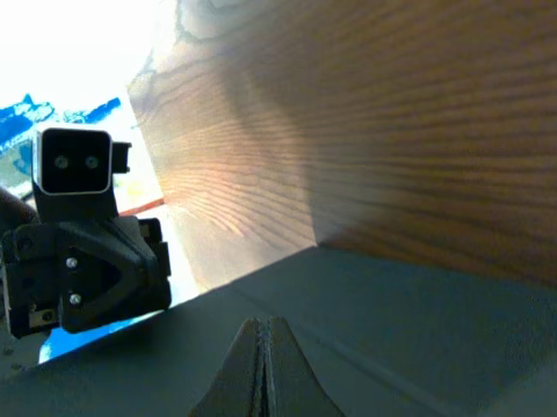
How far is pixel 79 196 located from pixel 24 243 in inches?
1.65

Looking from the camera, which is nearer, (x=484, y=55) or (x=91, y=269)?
(x=484, y=55)

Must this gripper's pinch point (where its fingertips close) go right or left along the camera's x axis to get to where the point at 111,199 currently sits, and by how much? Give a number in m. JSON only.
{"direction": "left", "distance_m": 0.107}

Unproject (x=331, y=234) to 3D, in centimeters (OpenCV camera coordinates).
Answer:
(3.9, 2.0, 28.7)

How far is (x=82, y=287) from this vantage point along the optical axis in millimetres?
213

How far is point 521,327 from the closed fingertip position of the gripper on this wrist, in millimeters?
108

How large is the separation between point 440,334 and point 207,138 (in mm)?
368

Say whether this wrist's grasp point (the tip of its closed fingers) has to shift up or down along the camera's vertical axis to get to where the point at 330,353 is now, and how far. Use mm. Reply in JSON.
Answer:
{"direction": "down", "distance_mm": 30}

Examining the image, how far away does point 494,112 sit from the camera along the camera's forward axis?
0.149m

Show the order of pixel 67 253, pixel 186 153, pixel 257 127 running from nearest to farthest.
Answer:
pixel 67 253, pixel 257 127, pixel 186 153

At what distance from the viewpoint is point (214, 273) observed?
711 mm

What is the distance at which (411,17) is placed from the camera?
163 millimetres

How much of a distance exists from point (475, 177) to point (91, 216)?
0.222 m

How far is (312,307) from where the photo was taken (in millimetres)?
215

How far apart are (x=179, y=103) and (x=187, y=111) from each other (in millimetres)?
35

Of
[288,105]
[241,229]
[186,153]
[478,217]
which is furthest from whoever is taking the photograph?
[186,153]

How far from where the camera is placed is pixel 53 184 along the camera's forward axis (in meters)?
0.223

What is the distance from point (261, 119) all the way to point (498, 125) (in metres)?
0.199

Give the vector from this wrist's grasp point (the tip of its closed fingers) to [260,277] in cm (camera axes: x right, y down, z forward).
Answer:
(-0.9, 1.7, 18.7)

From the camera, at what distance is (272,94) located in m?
0.288

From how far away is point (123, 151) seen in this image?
24.9 centimetres

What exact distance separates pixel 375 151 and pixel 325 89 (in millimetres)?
51

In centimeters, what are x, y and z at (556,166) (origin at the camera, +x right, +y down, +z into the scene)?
(9.8, -1.5, 13.7)

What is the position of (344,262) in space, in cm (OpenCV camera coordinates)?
(4.4, 3.7, 26.0)

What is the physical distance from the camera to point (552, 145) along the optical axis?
13.5 centimetres

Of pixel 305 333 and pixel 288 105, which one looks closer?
pixel 305 333

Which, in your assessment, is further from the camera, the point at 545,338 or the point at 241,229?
the point at 241,229
